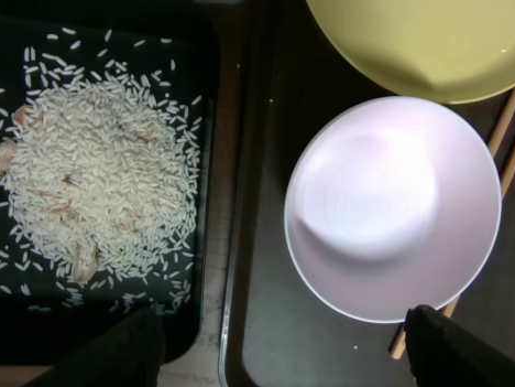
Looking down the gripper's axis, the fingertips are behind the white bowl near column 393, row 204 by 137 millimetres.
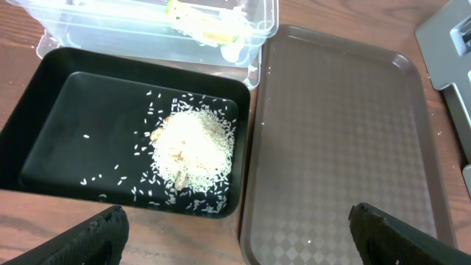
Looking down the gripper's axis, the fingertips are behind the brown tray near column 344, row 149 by 248 millimetres.
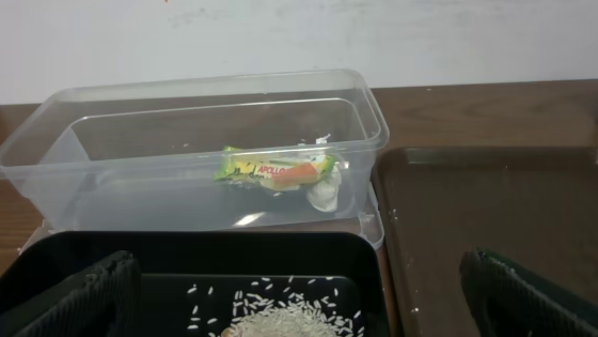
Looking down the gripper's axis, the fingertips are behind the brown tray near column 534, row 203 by 213 millimetres.
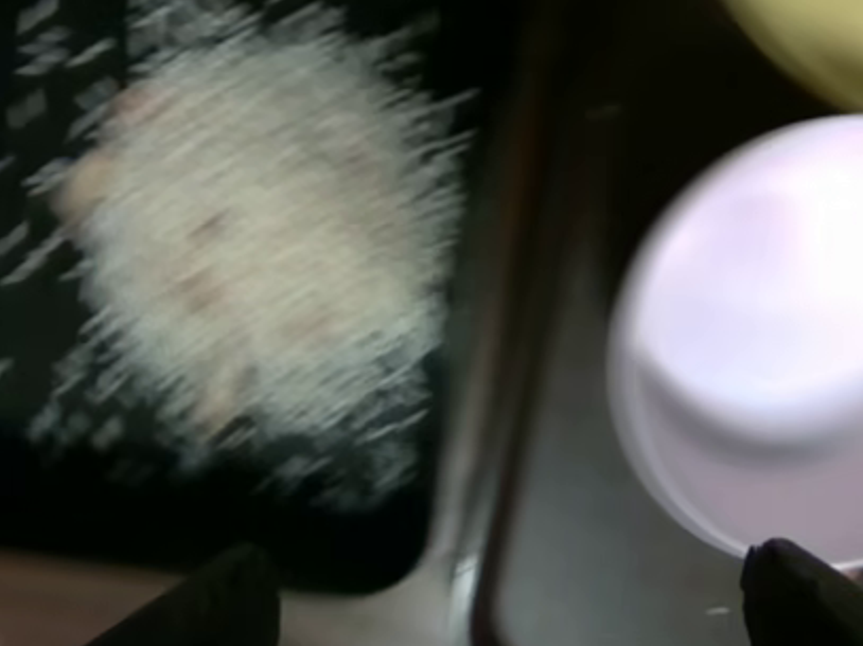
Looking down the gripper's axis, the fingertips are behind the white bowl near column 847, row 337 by 129 millimetres.
